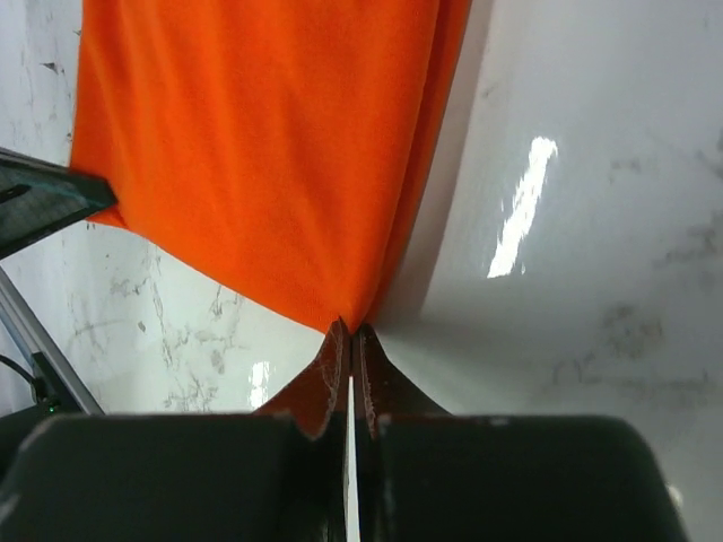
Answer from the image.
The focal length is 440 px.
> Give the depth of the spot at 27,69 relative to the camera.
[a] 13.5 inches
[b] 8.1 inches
[a] 13.5 inches
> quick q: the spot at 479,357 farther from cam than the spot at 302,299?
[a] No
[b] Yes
[a] No
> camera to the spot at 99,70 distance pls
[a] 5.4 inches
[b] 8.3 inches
[b] 8.3 inches
